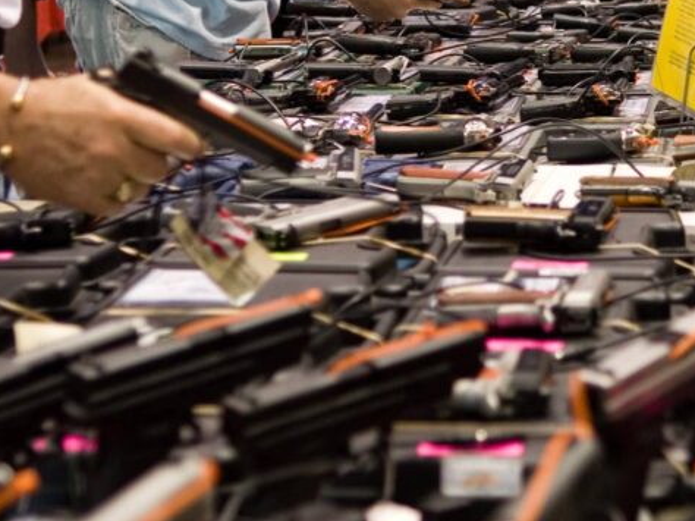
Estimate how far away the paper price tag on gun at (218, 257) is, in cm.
172.2
